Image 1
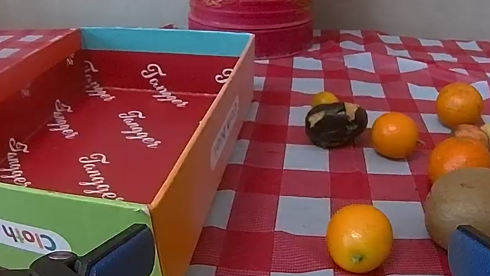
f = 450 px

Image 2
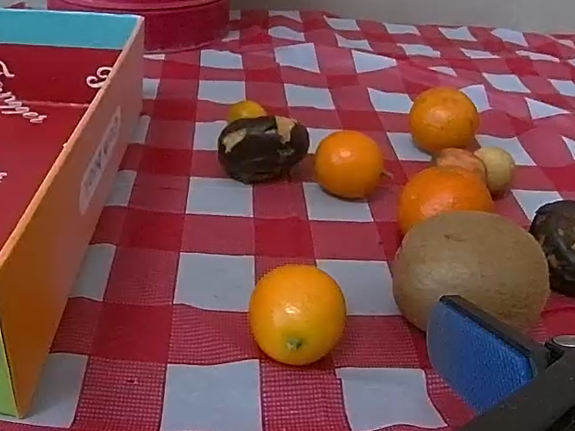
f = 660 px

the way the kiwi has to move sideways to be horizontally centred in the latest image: left.
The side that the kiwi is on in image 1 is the right.
